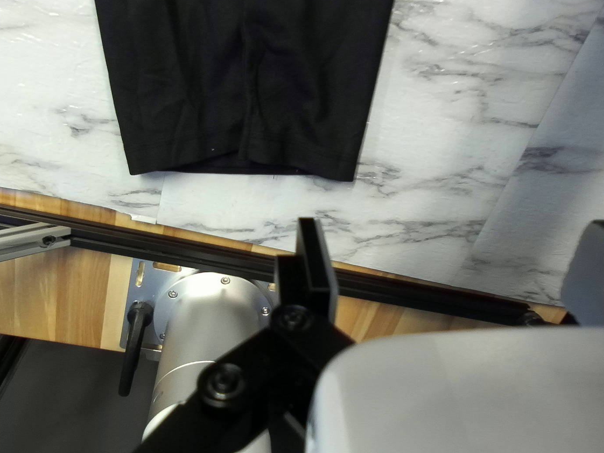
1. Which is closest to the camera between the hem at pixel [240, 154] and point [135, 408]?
The hem at pixel [240, 154]
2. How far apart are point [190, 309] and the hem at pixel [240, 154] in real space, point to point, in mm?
150 mm
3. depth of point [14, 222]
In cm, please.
39.6 cm
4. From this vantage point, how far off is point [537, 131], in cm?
42.8 cm
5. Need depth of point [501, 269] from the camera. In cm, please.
49.8 cm
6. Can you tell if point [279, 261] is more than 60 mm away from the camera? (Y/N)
Y
